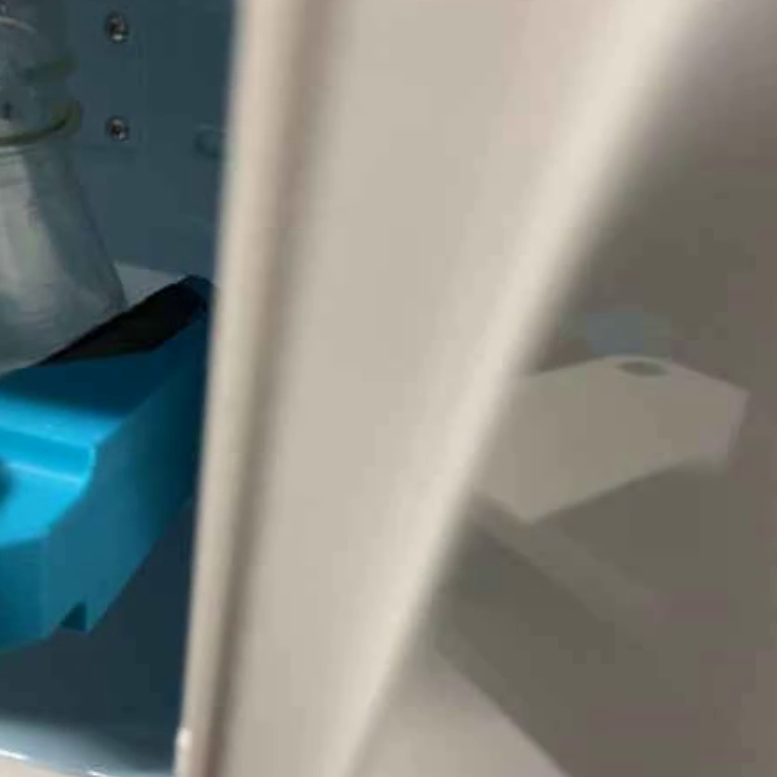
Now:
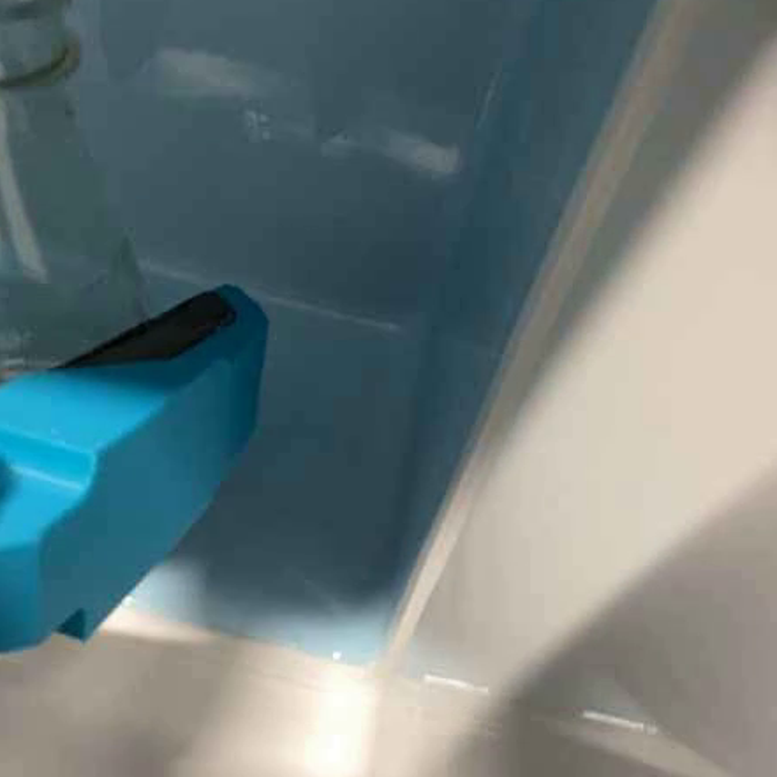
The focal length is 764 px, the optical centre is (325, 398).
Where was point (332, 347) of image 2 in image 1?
hidden
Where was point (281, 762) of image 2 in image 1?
out of view
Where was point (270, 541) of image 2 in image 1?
[156, 710]
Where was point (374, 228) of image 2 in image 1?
hidden
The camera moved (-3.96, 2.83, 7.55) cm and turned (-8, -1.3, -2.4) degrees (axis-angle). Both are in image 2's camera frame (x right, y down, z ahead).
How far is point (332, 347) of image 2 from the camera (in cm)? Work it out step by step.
In image 1: hidden, so can't triangulate
Estimated depth: about 24.9 cm
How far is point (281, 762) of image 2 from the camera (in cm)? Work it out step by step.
In image 1: out of view, so can't triangulate
Estimated depth: about 15.7 cm
